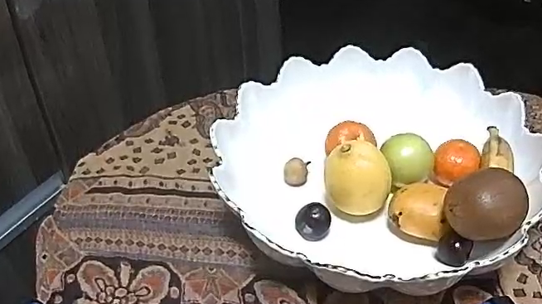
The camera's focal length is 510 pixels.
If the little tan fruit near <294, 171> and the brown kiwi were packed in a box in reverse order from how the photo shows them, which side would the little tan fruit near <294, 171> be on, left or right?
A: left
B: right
B
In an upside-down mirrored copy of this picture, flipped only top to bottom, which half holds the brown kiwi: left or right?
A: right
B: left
A
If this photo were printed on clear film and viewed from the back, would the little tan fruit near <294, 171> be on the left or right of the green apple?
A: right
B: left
A
